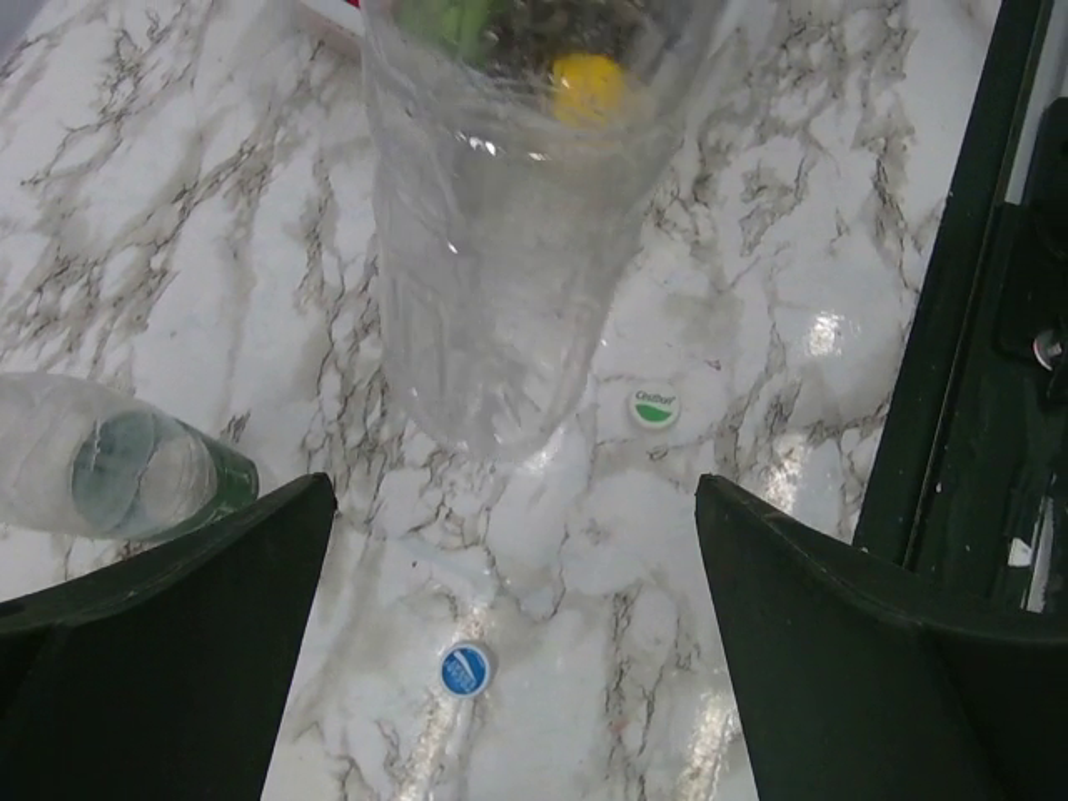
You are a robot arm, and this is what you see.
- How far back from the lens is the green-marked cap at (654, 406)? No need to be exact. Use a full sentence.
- The green-marked cap at (654, 406) is at a depth of 16 inches.
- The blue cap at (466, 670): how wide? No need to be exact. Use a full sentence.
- The physical width of the blue cap at (466, 670) comes out to 1 inch.
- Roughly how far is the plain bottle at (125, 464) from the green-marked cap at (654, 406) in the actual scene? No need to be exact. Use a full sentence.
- The plain bottle at (125, 464) and the green-marked cap at (654, 406) are 11 inches apart.
